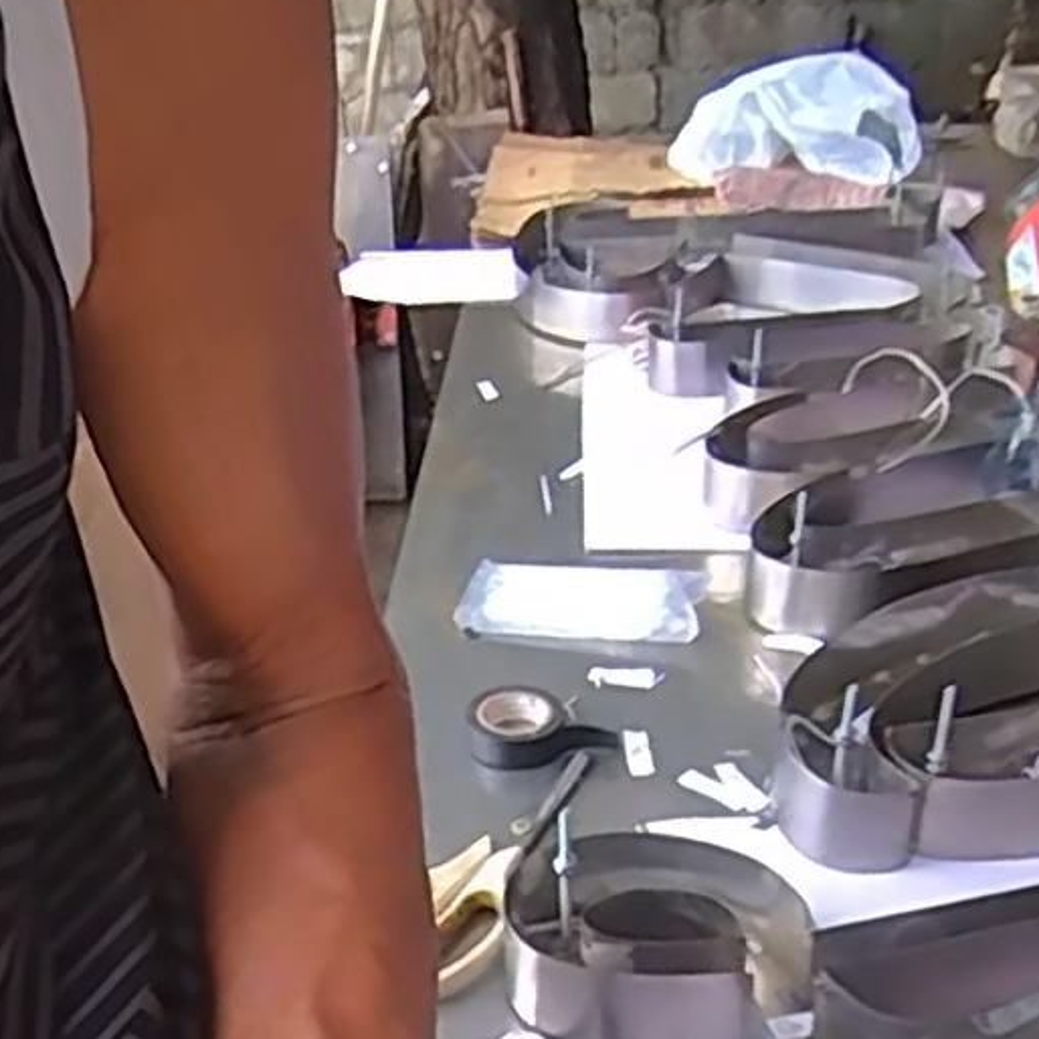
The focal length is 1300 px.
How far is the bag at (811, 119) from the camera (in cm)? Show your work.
Edges: (668, 149), (923, 152)
Real size ≈ 33.0 cm
Size in pixels = √((923 − 668)² + (152 − 149)²) = 255 px
Depth = focal length × real size / size in pixels = 1300 × 33.0 / 255 = 168.2 cm
